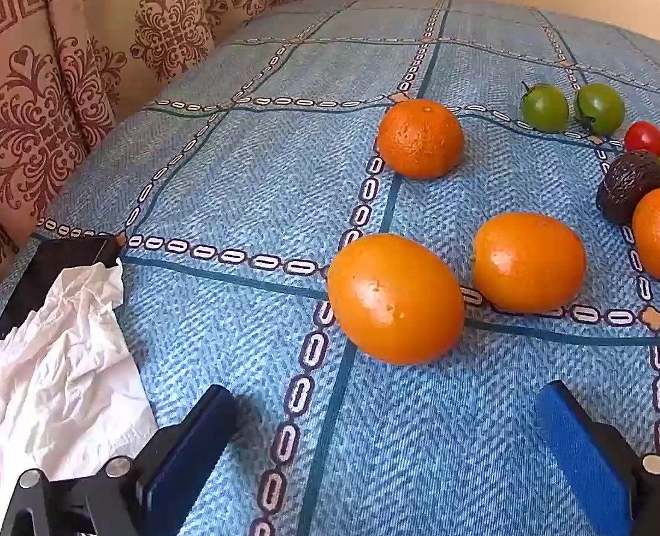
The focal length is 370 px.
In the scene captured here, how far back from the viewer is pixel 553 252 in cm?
10.1

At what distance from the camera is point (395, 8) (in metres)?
0.356

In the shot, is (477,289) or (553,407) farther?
(477,289)

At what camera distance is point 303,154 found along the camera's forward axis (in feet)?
0.619

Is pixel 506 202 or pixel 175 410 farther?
pixel 506 202

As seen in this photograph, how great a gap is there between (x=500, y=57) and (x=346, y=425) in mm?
299

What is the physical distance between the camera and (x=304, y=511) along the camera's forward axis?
8.9 centimetres

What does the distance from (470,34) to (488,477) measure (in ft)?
1.163

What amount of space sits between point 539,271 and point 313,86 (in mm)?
205

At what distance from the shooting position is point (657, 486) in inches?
1.63

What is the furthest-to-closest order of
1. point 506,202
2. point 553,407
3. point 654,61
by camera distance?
point 654,61 → point 506,202 → point 553,407

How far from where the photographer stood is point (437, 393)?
106mm

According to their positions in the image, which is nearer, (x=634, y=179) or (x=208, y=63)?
(x=634, y=179)

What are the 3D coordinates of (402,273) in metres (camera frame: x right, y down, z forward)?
(0.019, 0.001, 0.098)

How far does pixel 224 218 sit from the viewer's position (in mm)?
169

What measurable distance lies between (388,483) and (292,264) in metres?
0.088

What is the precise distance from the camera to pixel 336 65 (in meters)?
0.262

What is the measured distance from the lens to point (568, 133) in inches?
7.05

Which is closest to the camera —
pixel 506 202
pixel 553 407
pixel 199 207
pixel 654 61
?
pixel 553 407

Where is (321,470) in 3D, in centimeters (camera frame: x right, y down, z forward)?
(-0.4, 5.8, 9.6)

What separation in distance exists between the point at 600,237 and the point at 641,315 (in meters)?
0.043

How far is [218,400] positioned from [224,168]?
0.134 metres

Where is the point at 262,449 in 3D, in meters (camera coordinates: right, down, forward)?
(-0.022, 0.055, 0.103)
